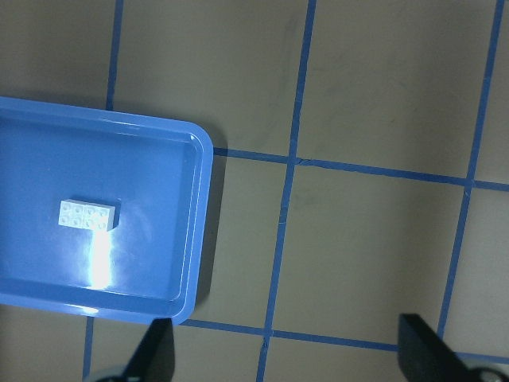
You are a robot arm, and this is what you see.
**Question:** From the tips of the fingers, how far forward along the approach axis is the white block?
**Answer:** 31.7 cm.

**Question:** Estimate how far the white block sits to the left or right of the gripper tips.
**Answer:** Left by 22.2 cm.

